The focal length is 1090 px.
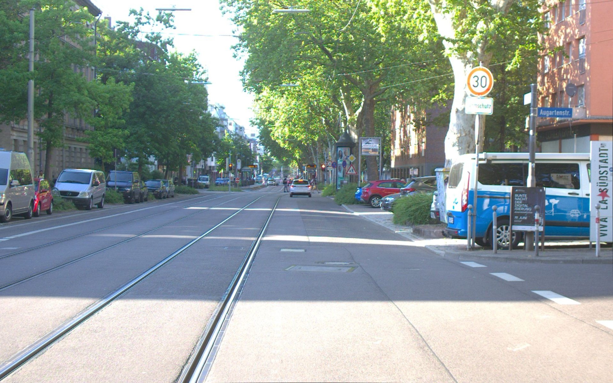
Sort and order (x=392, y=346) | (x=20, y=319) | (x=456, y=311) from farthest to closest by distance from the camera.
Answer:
(x=456, y=311)
(x=20, y=319)
(x=392, y=346)

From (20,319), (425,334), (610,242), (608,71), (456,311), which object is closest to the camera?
(425,334)

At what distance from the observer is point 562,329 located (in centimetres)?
1090

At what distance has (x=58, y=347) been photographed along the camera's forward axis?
9.93 m

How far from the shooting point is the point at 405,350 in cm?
942

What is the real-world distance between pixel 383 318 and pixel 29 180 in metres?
27.8

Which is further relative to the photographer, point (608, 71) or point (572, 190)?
point (608, 71)

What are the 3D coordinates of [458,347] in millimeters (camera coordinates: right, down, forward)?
(1369, 1406, 9713)

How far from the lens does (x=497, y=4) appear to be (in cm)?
3721

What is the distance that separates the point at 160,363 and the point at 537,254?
1341 centimetres

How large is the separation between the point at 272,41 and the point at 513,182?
49.0m

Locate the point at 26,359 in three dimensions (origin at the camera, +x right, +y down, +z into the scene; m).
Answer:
(-2.29, 1.41, 9.01)

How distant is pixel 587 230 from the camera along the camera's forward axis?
23.1 metres

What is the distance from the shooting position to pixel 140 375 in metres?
8.38

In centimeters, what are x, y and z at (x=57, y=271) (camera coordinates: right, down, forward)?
(-387, 131, 1712)

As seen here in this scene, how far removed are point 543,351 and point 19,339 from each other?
469cm

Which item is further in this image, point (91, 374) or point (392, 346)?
point (392, 346)

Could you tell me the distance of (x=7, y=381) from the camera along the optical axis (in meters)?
8.22

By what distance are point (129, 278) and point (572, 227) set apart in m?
10.9

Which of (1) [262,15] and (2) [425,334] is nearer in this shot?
(2) [425,334]

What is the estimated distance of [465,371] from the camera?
8551 millimetres

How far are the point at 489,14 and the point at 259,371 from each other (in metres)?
27.4

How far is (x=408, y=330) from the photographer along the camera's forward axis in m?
10.7
